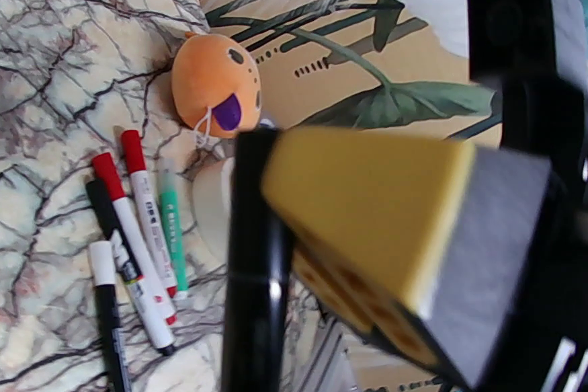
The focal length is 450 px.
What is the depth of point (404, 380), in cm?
71.4
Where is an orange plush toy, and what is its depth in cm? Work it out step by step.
Location: (214, 74)
Edge pixels: (171, 85), (260, 85)
Size in pixels = 260 − 171 = 89 px
Physical size ≈ 9.1 cm
Distance = focal length × physical size / size in pixels = 450 × 9.1 / 89 = 46.0 cm
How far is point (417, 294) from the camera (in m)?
0.08
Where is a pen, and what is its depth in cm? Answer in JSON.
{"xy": [158, 332], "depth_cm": 32.8}
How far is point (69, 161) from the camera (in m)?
0.31
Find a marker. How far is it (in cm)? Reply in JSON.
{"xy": [101, 258], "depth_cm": 30.0}
